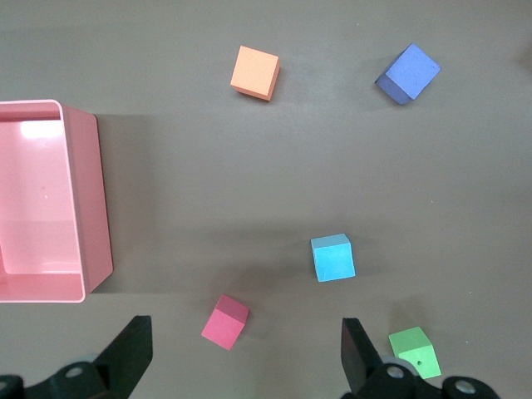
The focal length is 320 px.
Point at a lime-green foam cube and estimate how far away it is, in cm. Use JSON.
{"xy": [411, 344], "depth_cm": 56.6}
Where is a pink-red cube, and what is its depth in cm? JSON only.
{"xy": [226, 323], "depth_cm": 56.0}
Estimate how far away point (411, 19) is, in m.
0.521
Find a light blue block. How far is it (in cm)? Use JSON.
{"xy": [331, 251], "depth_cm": 52.9}
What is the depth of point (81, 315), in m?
0.639
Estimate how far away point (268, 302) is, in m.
0.611
